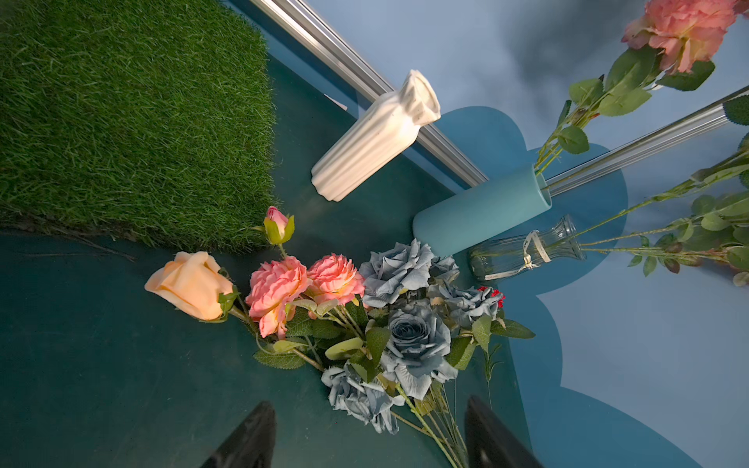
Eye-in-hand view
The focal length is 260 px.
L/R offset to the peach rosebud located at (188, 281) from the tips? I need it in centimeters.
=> left: 13.3 centimeters
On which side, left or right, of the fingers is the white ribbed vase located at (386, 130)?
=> right
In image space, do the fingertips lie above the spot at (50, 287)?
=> no
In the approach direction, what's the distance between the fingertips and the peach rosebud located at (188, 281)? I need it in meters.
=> 0.101 meters
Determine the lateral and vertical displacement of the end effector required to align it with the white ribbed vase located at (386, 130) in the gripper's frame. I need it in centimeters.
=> right: 1.7 centimeters; up: 7.1 centimeters
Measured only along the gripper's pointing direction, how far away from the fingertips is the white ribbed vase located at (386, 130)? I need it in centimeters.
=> 23.4 centimeters
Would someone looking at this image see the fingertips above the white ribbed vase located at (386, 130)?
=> no
